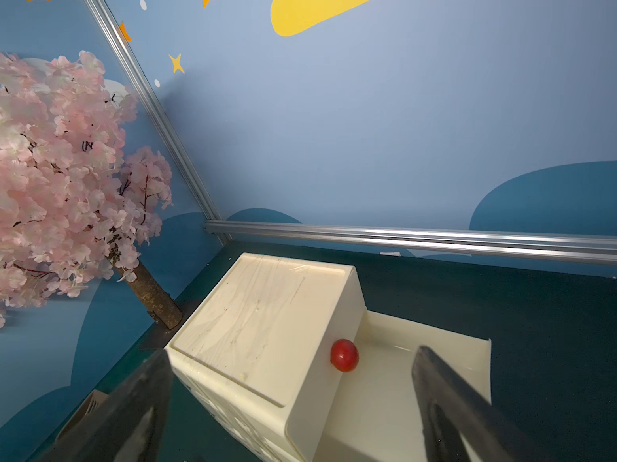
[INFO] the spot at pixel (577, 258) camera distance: 462 mm
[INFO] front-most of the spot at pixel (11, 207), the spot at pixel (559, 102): The spot at pixel (11, 207)
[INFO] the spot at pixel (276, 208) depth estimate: 778 mm
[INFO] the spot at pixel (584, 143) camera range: 403 mm
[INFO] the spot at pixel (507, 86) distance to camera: 401 mm
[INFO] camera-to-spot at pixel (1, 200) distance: 315 mm
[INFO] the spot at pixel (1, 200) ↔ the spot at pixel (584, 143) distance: 801 mm
